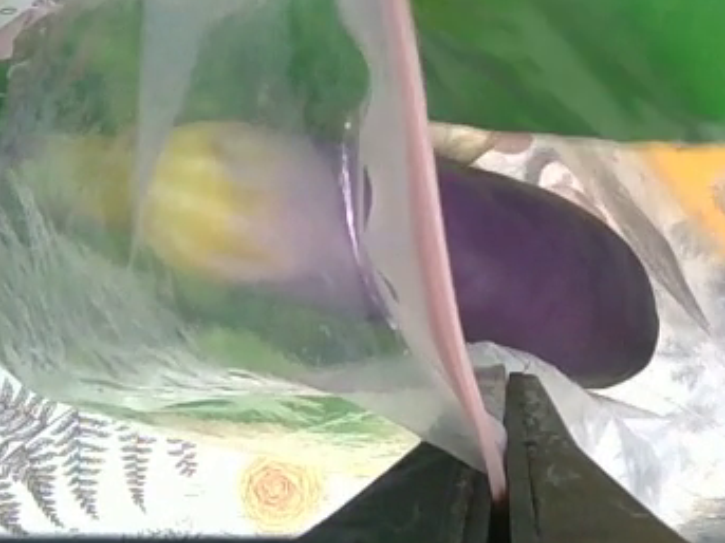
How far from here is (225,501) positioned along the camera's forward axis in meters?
0.397

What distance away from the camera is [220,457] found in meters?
0.396

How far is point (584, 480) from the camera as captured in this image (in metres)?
0.095

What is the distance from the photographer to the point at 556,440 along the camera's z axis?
0.108 meters

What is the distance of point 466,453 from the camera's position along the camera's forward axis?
0.103 m

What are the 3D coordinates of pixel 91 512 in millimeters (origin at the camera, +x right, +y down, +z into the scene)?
(-105, 96, 382)

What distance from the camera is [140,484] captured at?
0.387 meters

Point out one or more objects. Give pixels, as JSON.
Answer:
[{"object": "purple vegetable", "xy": [546, 277]}]

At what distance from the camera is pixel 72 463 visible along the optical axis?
0.380 meters

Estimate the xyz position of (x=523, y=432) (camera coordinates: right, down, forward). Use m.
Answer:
(0.020, 0.020, 0.113)

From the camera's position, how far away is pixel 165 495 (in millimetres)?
390
